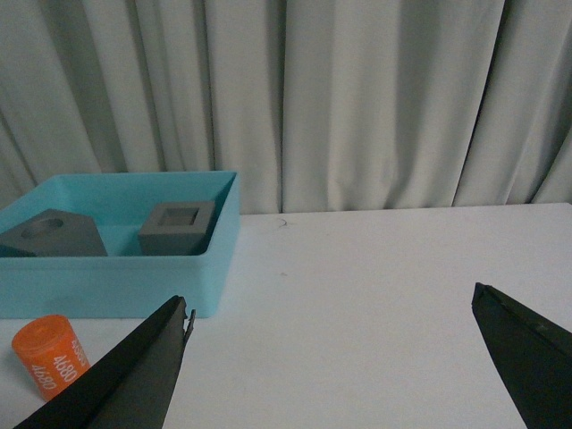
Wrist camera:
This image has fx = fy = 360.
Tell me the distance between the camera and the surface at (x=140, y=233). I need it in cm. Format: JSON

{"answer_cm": 46.8}

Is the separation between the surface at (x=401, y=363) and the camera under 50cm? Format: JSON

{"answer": true}

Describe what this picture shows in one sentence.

A teal bin holding two dark grey objects sits on a white table beside an orange pill bottle, with pale curtains behind and black gripper fingers in the foreground.

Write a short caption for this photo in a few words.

Gripper facing a tabletop bin

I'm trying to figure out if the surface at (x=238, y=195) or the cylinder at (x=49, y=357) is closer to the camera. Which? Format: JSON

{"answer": "cylinder at (x=49, y=357)"}

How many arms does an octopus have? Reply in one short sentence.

An octopus has eight arms.

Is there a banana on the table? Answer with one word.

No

